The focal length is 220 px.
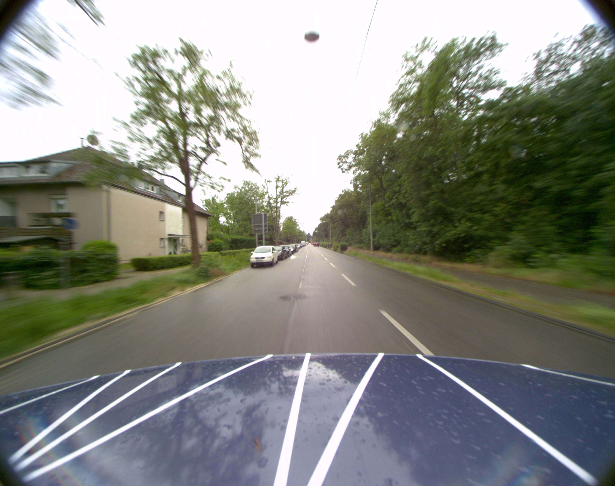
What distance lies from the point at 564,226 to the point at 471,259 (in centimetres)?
489

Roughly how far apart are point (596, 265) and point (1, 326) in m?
17.8

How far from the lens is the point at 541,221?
11.8 metres

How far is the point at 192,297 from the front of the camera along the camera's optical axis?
7.42 metres

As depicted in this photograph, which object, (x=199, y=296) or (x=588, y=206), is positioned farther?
(x=588, y=206)

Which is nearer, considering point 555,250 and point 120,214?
point 555,250

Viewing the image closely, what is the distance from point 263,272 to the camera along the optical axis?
513 inches

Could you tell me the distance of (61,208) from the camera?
651 inches

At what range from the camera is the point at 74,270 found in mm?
8599

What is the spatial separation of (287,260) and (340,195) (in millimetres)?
37294

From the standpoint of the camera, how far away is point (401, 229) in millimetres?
30829

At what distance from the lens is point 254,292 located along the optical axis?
768cm

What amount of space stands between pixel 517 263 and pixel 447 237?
14.0 ft

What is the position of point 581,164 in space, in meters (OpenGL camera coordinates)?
(13.80, 4.11, -10.92)

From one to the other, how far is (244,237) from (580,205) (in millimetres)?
35893

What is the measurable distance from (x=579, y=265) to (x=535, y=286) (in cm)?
250

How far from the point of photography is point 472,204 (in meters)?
15.1

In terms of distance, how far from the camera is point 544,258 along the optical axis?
1117 cm

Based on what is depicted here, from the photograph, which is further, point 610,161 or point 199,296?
point 610,161

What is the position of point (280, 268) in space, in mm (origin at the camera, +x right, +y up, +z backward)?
(-1958, -1583, -14838)

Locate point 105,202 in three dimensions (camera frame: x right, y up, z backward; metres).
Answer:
(-14.70, 3.09, -15.60)

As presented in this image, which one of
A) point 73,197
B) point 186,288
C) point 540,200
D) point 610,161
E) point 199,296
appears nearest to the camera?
point 199,296

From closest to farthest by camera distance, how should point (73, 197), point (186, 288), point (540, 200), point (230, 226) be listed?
point (186, 288), point (540, 200), point (73, 197), point (230, 226)
